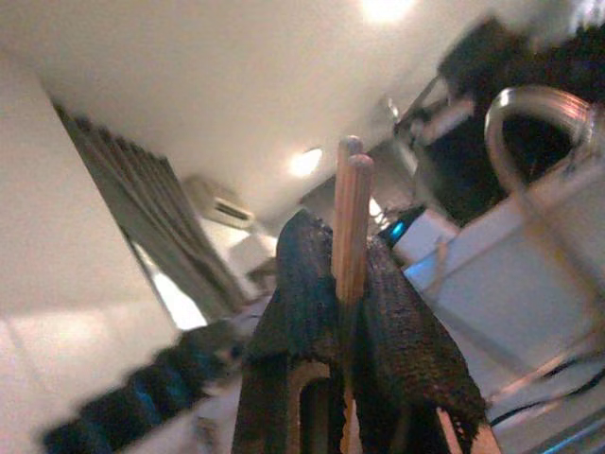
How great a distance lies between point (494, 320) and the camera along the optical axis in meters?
0.484

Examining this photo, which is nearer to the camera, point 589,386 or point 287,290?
point 287,290

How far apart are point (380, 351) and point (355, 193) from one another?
2.7cm

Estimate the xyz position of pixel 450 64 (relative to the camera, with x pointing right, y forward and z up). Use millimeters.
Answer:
(263, 676, 305)

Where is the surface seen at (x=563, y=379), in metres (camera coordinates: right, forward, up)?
(0.314, 0.457, -0.176)

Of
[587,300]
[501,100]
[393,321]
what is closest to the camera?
[393,321]

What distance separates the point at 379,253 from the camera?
80 millimetres

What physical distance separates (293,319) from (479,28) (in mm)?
750

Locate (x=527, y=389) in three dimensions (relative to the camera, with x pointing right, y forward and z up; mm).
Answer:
(277, 468, -192)

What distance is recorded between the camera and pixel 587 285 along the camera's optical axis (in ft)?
1.472

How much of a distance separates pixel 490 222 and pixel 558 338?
0.164 meters

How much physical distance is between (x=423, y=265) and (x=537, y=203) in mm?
159

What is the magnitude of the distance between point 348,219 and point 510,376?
0.515 metres

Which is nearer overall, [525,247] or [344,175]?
[344,175]

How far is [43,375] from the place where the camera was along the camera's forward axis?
31.07 inches

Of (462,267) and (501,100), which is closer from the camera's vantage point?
(501,100)

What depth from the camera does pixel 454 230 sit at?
1.593ft

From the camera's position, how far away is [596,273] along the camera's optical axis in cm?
47.7

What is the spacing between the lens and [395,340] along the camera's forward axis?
61 mm

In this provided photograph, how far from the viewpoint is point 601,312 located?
443 millimetres

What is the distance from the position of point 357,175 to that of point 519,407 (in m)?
0.526

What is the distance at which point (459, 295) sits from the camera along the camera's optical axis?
0.493 m

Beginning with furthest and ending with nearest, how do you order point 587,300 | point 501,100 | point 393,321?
1. point 587,300
2. point 501,100
3. point 393,321
